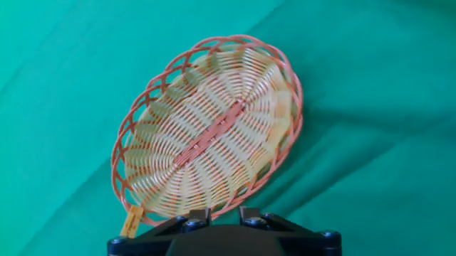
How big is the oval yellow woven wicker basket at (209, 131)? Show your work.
Actual size ≈ 21.2 cm
Opposite edges: (144, 211), (274, 48)
Size in pixels = √((274 - 144)² + (211 - 48)²) = 208 px
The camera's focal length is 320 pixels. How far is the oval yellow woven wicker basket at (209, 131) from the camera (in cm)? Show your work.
Depth = focal length · actual size / size in pixels = 320 · 21.2 / 208 = 32.6 cm
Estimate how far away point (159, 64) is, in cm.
35.8
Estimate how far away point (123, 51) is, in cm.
37.2
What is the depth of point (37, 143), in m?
0.426
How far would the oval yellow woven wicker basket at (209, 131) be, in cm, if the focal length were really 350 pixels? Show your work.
Depth = focal length · actual size / size in pixels = 350 · 21.2 / 208 = 35.7 cm
